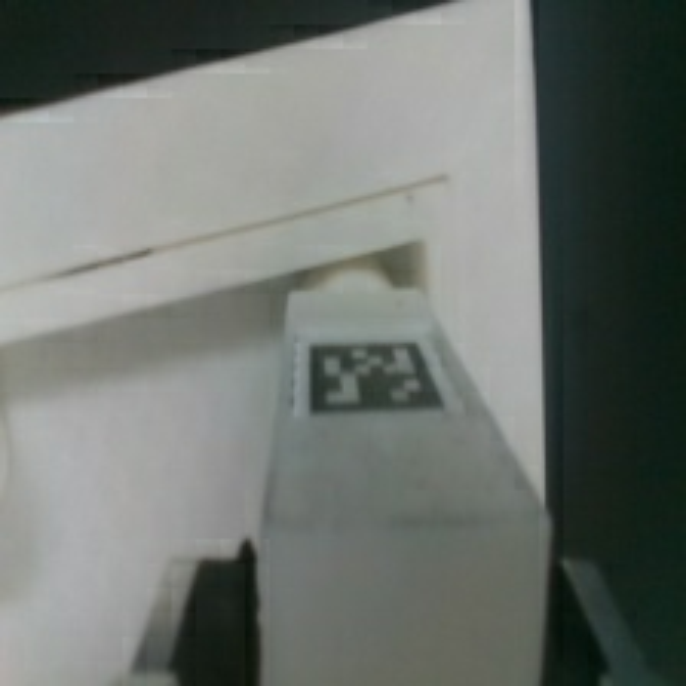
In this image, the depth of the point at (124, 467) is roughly 14.3 cm.
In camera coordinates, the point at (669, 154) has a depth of 14.1 cm.
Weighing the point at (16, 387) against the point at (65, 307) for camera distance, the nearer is the point at (65, 307).
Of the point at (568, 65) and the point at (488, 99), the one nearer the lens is the point at (488, 99).
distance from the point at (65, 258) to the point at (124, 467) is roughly 4.7 cm
